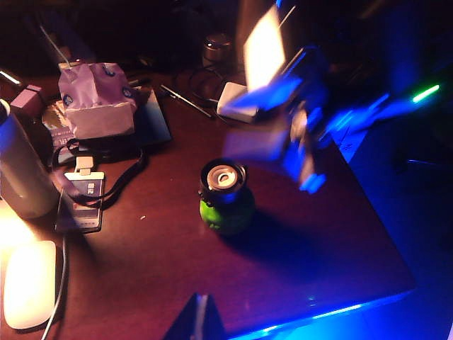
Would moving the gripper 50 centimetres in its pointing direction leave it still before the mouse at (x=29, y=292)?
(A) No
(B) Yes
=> A
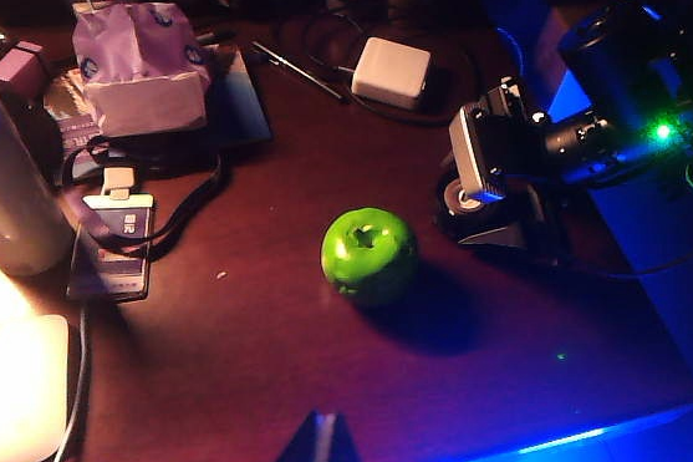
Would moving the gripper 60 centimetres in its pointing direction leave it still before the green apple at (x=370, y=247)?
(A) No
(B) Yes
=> A
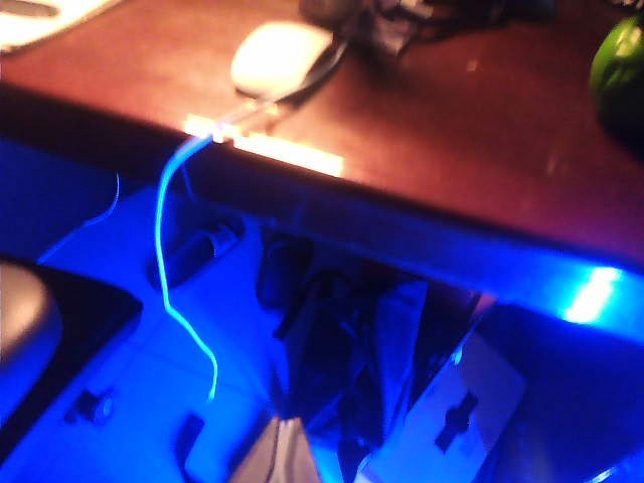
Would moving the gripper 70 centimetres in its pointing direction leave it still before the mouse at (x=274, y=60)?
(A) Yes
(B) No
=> B
